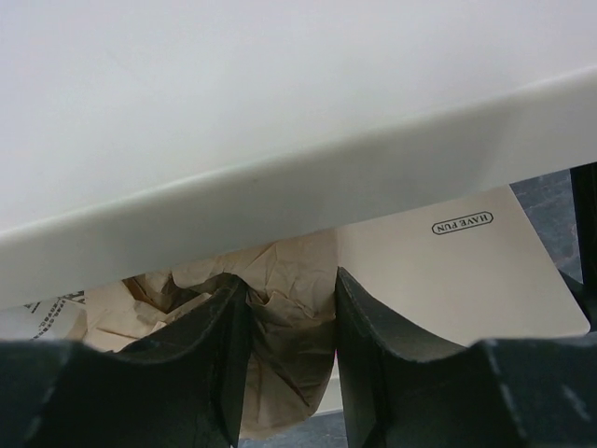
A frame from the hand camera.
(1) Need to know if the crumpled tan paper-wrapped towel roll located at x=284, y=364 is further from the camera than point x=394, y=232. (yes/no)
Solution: No
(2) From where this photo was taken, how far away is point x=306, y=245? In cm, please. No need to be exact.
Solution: 12 centimeters
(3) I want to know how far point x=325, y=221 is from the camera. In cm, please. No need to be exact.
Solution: 7 centimeters
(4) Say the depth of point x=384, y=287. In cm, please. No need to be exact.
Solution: 25 centimeters
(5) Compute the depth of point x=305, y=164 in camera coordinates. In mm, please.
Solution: 54 millimeters
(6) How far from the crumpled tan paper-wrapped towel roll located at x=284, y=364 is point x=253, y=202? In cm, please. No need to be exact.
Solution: 9 centimeters
